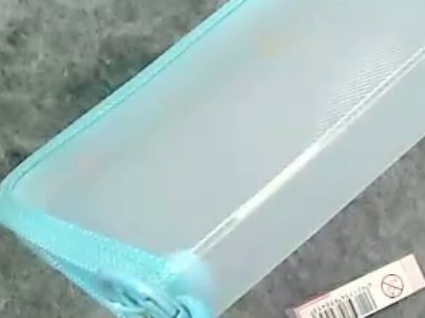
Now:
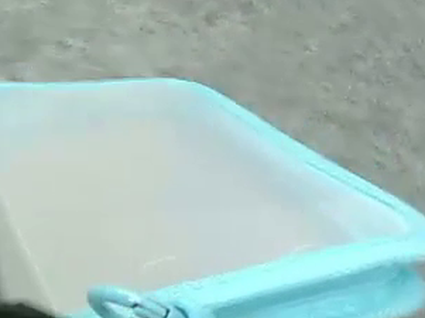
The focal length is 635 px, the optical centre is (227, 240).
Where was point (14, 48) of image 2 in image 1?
out of view
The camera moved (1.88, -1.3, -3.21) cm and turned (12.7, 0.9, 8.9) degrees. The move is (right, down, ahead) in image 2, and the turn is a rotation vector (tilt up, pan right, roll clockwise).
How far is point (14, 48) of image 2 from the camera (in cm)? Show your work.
In image 1: out of view, so can't triangulate
Estimated depth ≈ 33.8 cm
